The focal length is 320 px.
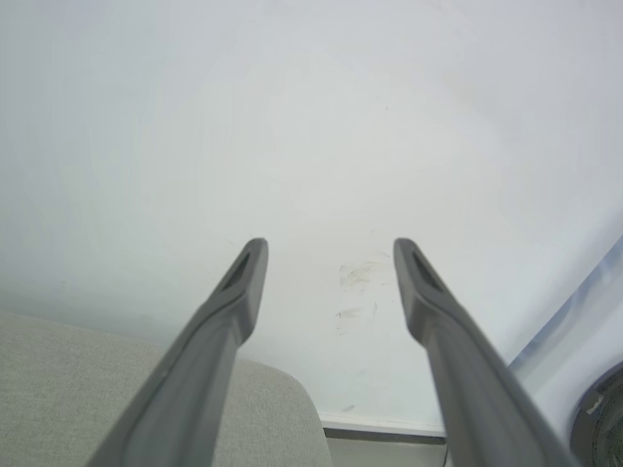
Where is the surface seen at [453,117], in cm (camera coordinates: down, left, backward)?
(-16.2, -19.7, -42.8)

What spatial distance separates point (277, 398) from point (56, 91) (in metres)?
0.476

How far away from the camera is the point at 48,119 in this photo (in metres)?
0.400

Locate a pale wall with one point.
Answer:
(302, 130)

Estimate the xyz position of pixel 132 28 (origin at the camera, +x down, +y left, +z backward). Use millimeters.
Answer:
(-242, 212, -373)

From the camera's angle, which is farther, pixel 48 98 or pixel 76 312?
pixel 76 312

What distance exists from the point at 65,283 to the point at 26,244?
7.4cm

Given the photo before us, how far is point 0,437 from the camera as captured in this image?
9.85 inches

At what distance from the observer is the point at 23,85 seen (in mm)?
383

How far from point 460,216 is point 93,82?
1.738 feet

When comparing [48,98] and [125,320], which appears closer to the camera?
[48,98]

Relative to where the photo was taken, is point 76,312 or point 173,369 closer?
point 173,369

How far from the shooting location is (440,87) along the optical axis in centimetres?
41.4

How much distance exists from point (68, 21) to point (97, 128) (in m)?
0.121

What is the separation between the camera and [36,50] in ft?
1.215

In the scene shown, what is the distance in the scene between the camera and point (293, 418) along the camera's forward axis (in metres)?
0.403

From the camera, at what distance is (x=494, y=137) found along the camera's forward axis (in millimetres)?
438

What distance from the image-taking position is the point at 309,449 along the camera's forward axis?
1.227 ft
